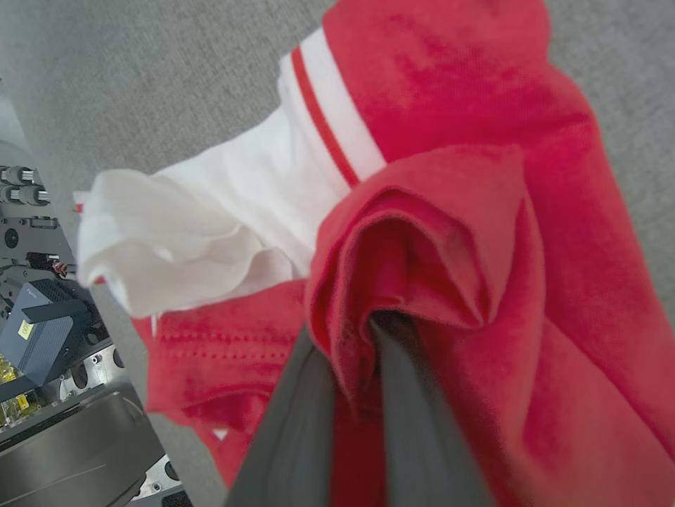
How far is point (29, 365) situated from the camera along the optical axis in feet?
1.309

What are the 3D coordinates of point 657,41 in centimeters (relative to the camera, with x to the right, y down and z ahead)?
(8.8, -5.9, 8.6)

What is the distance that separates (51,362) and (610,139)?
53.0 centimetres

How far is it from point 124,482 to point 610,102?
0.424 meters

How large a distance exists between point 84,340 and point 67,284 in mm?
72

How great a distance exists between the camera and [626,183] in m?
0.090

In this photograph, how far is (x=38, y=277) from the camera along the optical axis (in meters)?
0.411

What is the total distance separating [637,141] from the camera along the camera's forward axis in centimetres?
8.9

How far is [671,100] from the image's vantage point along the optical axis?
0.283 feet

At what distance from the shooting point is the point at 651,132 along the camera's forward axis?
8.8 cm

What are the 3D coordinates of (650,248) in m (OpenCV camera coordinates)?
(0.086, -0.001, 0.089)

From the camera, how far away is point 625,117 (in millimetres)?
89

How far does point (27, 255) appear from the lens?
413 mm

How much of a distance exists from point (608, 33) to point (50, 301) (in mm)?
523

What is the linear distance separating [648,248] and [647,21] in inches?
2.48

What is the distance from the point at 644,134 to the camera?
88 mm

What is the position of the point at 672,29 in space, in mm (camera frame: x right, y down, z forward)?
(92, -62, 85)
